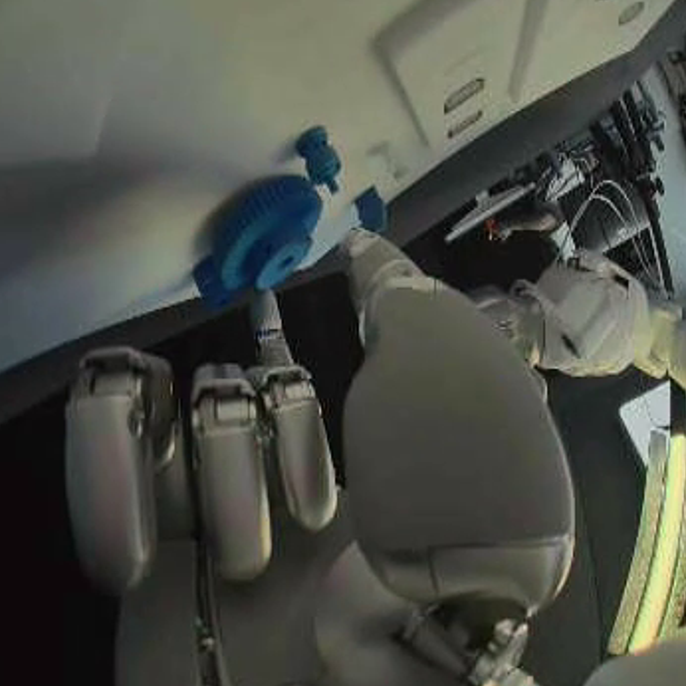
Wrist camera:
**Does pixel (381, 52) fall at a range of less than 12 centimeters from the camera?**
Yes.

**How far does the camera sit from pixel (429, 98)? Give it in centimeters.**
9.2 centimeters.

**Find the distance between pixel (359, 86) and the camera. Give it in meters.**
0.080 meters.

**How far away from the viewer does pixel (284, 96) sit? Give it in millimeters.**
68 millimeters.

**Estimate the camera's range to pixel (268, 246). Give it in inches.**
4.6 inches.

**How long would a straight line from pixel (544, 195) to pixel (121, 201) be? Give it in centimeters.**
161.6 centimeters.

